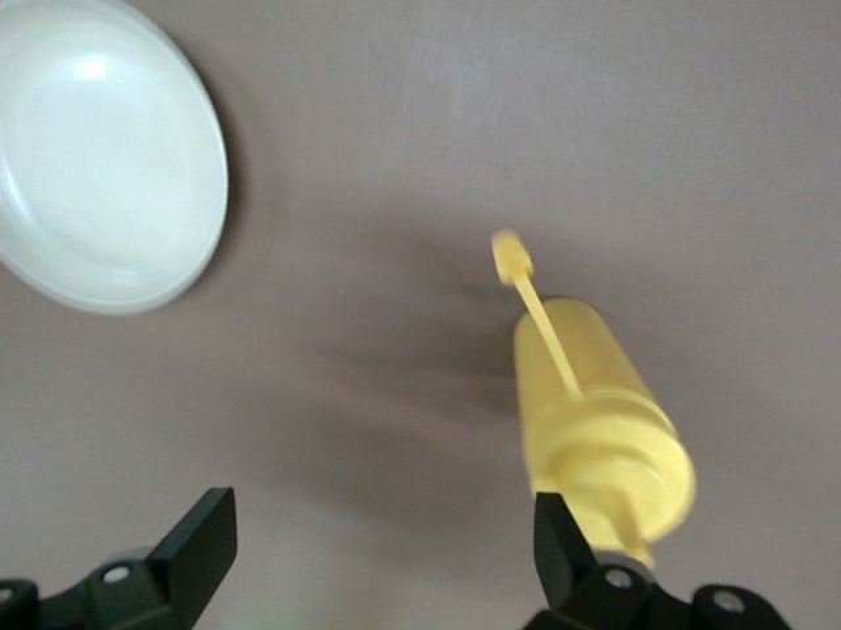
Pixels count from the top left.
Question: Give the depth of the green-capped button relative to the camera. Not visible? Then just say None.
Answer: None

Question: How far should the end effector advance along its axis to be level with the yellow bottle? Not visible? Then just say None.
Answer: approx. 2.2 cm

